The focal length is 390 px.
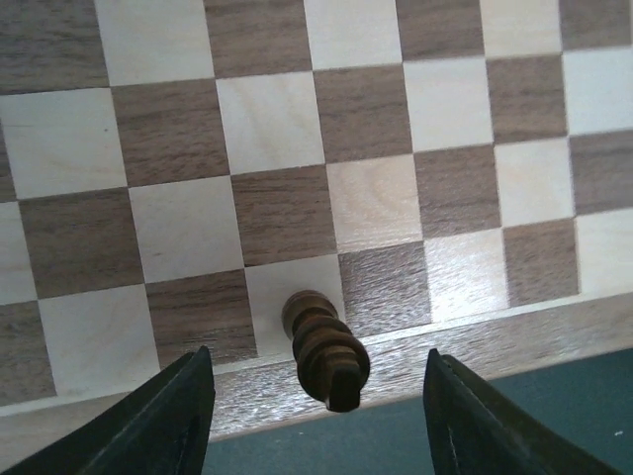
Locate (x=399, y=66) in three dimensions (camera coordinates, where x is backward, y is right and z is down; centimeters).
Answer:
(-12.8, 2.7, -5.8)

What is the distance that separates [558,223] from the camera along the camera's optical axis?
0.143 meters

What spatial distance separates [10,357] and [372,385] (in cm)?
11.3

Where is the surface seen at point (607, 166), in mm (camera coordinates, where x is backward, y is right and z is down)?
(-145, 110, -28)

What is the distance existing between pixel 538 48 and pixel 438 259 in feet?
0.274

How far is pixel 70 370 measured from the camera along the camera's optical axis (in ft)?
0.383

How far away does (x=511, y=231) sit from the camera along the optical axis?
140 mm

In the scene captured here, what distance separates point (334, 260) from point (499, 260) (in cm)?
6.1

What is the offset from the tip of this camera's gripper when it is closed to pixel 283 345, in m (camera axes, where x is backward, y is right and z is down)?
(-0.032, -0.012, 0.002)

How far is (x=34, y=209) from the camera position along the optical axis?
11.2 centimetres

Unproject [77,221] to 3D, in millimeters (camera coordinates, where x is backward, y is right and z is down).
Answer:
(-114, -72, -6)

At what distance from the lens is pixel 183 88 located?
11.7cm

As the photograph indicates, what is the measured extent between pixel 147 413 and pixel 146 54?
101 millimetres

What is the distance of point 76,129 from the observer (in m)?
0.113

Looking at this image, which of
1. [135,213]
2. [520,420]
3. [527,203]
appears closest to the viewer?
[520,420]

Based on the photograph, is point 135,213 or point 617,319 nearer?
point 135,213

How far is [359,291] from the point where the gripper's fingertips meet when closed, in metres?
0.041

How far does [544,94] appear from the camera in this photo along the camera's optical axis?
138mm

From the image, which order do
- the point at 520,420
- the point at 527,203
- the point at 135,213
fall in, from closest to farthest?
the point at 520,420 → the point at 135,213 → the point at 527,203

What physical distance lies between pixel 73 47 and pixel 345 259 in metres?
0.103

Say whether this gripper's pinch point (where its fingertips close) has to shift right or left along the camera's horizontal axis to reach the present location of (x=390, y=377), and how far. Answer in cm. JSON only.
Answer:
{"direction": "right", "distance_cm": 2.5}

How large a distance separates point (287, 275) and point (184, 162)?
1.87 inches

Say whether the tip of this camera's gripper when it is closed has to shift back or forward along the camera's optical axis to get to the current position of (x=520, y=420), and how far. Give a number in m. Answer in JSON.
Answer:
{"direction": "back", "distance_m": 0.035}

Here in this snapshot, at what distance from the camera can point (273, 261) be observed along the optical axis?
4.94 inches

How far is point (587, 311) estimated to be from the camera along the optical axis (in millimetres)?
148

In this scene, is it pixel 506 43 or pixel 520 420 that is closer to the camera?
pixel 520 420
